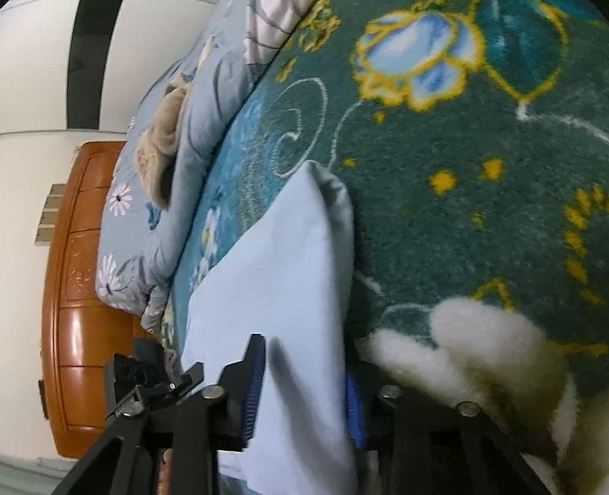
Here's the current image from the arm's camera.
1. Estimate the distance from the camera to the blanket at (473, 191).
7.4 centimetres
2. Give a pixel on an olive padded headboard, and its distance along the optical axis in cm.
I don't see the olive padded headboard anywhere in the frame.
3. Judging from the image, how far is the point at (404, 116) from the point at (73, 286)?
136.2 centimetres
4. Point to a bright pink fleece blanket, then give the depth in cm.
I'd need a view that shows the bright pink fleece blanket, and this one doesn't.
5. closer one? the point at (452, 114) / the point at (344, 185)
the point at (452, 114)
